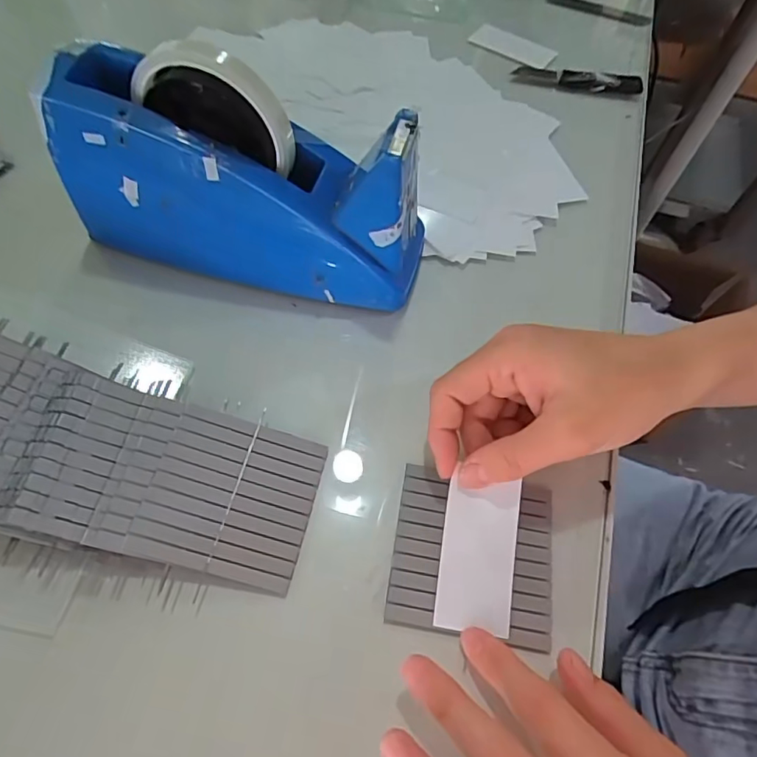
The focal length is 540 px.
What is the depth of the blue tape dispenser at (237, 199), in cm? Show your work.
Opposite edges: (45, 143), (424, 225)
Real size ≈ 22.4 cm
Size in pixels = √((424 − 45)² + (225 − 143)²) = 388 px
Distance = focal length × real size / size in pixels = 540 × 22.4 / 388 = 31.2 cm
